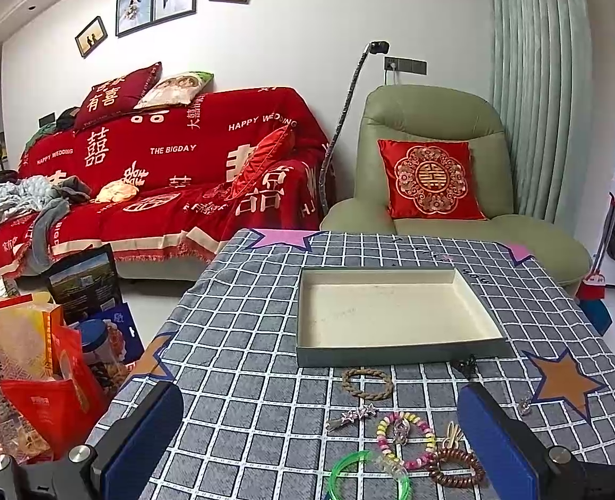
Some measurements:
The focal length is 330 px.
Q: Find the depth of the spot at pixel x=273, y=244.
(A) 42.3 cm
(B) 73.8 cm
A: (B)
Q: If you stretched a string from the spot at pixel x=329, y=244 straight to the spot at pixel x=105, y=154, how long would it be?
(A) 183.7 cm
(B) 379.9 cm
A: (A)
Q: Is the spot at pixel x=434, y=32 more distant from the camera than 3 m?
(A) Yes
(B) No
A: (B)
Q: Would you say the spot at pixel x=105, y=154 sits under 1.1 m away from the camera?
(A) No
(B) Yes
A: (A)
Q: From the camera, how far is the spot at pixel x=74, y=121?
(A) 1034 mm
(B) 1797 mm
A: (B)
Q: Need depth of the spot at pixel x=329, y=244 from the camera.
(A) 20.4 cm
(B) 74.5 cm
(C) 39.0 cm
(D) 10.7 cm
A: (B)
